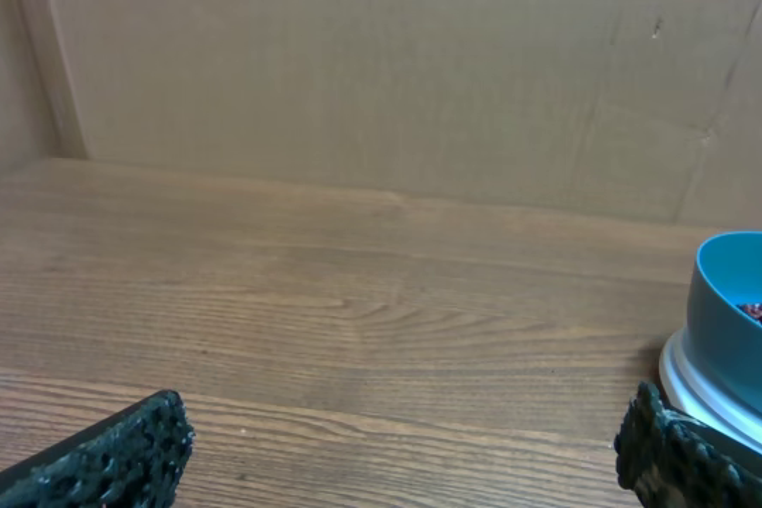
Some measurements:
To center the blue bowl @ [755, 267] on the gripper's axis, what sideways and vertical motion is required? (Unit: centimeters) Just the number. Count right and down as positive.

(26.3, 9.0)

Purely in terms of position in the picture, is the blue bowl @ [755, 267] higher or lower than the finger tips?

higher

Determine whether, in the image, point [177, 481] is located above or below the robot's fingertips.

below

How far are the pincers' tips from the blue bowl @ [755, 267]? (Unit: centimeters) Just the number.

36.7

